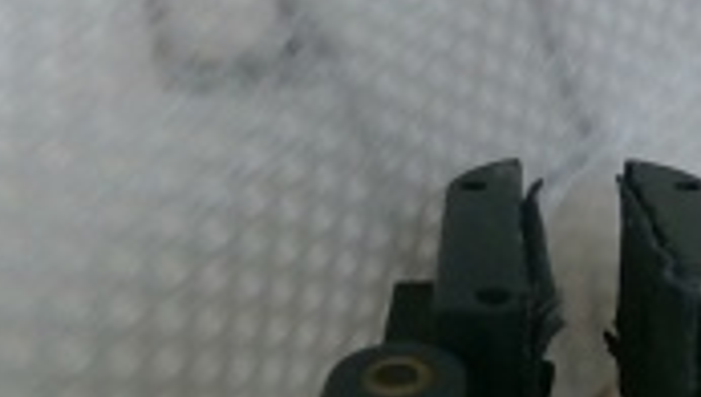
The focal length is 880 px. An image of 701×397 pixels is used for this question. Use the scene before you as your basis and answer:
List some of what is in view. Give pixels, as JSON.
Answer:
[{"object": "mesh bag", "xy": [46, 95]}]

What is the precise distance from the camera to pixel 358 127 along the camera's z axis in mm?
100

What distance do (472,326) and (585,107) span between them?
0.140 ft

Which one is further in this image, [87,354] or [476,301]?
[87,354]

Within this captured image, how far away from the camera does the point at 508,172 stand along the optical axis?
3.81 inches

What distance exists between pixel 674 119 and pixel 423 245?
34 mm

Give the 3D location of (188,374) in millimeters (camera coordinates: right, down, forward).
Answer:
(-17, 19, 98)

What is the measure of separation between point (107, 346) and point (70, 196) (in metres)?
0.019

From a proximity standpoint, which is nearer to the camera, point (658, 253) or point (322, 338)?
point (658, 253)

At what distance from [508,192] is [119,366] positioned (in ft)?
0.144

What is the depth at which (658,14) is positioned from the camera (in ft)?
0.339

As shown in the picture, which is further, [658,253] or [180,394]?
[180,394]

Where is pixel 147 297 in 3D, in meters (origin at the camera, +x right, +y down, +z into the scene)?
(-0.020, 0.010, 0.096)

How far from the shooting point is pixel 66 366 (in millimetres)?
94

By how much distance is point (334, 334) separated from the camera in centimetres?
10.1

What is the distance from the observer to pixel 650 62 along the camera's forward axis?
10.4 centimetres

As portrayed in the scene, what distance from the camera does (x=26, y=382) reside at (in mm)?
94

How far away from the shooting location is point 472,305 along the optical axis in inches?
2.81
